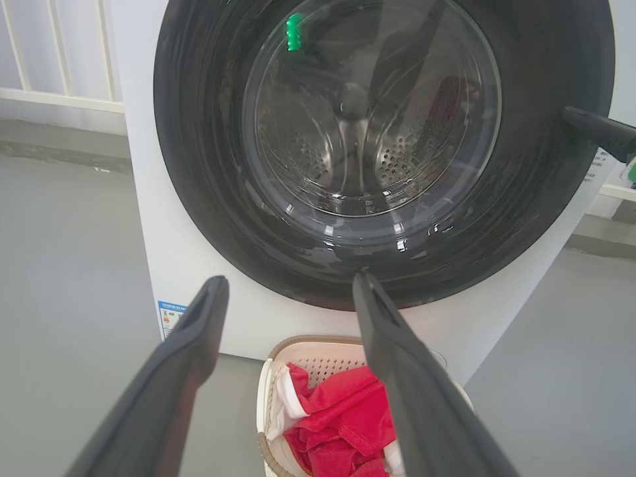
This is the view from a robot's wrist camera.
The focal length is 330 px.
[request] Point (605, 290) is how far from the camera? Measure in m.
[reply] 1.028 meters
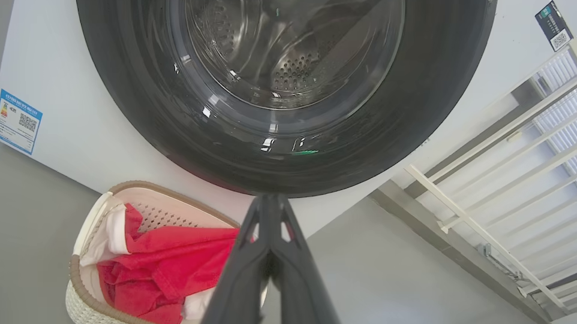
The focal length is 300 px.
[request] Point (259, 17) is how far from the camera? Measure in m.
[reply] 0.389 meters
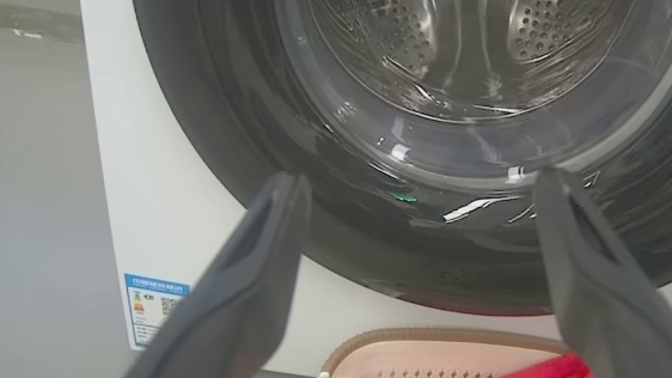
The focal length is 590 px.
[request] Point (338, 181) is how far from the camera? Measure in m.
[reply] 0.474 meters
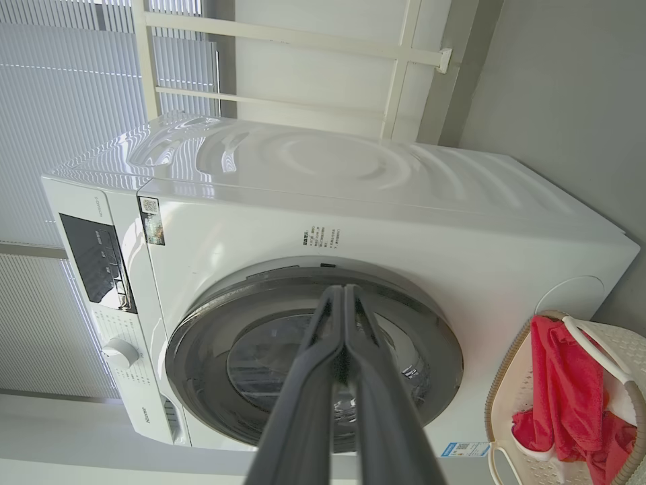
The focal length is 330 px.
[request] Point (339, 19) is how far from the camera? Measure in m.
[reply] 1.038 meters
